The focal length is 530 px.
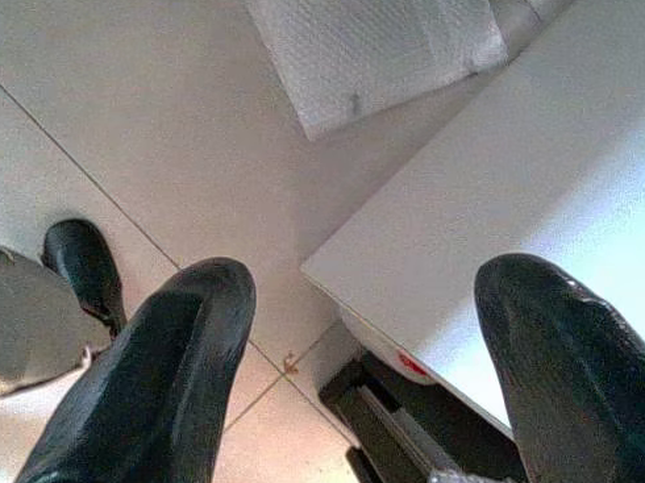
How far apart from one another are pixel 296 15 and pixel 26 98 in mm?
299

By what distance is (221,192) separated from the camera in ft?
2.040

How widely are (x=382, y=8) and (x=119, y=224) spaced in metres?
0.389

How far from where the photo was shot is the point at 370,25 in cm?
58.0

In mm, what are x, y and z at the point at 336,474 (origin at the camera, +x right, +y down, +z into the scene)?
(19, 329, 747)

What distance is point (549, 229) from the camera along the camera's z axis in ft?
1.113

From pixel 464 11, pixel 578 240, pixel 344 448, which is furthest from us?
pixel 344 448

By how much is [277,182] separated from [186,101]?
137 mm

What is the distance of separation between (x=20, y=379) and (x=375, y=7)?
0.500 m

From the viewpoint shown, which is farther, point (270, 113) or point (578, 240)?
point (270, 113)

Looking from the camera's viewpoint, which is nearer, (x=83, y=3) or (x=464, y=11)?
(x=83, y=3)

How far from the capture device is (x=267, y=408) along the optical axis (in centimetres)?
71.5

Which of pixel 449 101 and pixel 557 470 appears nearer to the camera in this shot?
pixel 557 470

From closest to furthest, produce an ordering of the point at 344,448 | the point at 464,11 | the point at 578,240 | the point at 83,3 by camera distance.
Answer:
the point at 578,240
the point at 83,3
the point at 464,11
the point at 344,448

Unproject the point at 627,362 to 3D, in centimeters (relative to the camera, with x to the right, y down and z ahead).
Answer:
(3.8, 1.5, 6.5)

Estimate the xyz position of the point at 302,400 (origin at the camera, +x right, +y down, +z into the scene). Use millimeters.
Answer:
(-28, 218, 724)

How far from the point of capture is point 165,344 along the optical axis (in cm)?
6.8

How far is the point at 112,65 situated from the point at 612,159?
0.487 meters

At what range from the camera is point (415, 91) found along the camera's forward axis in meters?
0.613

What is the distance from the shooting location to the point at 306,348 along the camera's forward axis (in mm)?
703

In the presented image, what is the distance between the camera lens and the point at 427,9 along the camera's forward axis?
59.1 centimetres

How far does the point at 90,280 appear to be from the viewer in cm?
59.7

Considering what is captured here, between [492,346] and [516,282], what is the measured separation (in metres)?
0.018
